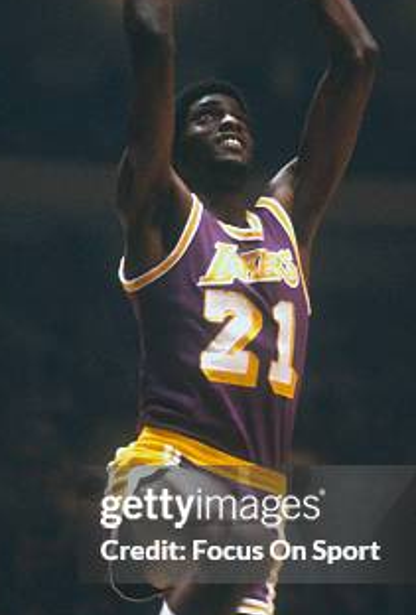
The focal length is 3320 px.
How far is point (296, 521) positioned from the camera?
10.1 meters

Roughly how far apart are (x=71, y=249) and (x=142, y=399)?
20702 millimetres

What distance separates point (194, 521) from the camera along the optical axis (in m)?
7.30

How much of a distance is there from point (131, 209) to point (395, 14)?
621 inches

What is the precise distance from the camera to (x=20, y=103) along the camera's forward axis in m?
26.7

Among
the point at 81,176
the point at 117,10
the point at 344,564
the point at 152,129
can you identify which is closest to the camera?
the point at 152,129

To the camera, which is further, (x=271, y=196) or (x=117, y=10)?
(x=117, y=10)

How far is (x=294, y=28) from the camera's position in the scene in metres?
23.7

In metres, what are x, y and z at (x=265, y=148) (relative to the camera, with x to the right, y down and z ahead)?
(0.44, -1.23, 25.76)

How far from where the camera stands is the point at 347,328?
1141 inches

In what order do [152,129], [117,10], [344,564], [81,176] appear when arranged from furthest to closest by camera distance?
1. [81,176]
2. [117,10]
3. [344,564]
4. [152,129]

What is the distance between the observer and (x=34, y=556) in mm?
23489

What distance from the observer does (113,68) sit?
2551 centimetres

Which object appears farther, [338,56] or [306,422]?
[306,422]

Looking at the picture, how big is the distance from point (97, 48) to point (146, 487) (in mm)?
17828

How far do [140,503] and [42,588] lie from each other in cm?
1568

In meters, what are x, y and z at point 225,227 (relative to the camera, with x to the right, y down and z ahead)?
(0.04, -0.19, 7.76)

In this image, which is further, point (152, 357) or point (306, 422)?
point (306, 422)

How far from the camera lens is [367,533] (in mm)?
11960

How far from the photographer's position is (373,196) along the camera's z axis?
2737cm

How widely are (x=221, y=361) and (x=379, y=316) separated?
21.1 metres

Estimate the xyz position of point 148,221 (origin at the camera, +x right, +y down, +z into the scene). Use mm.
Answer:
(-133, -193, 7490)

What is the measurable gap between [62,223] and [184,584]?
20.8 metres
